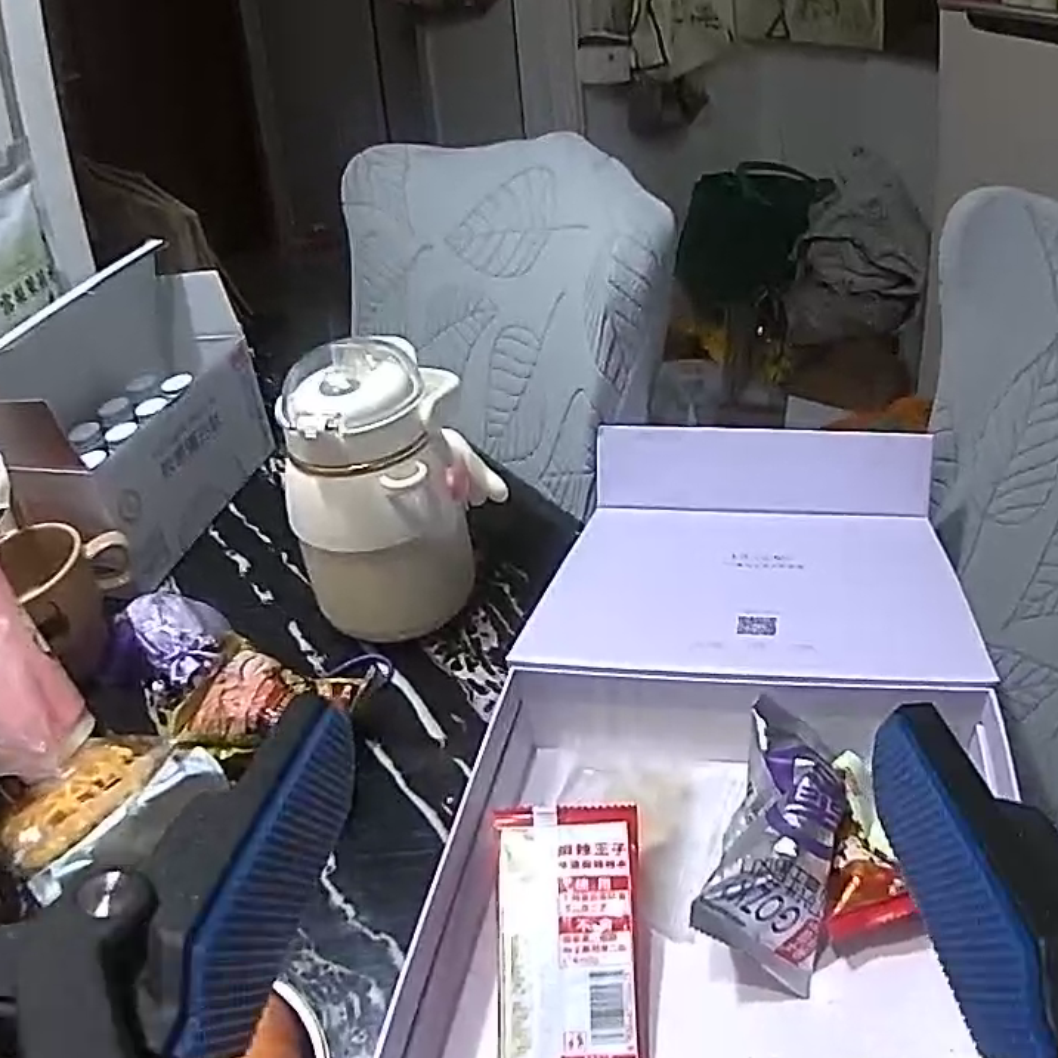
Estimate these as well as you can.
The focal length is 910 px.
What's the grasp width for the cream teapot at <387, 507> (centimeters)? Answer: I'd say 11.1 cm.
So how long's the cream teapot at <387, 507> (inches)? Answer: Around 6.6 in, longest side.
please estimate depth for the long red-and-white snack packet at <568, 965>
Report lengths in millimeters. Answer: 306 mm from the camera.
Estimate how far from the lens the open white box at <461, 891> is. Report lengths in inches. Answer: About 13.0 in.
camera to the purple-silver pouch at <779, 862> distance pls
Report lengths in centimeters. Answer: It's roughly 31.6 cm from the lens.
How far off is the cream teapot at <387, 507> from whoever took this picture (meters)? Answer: Somewhere near 0.451 m.
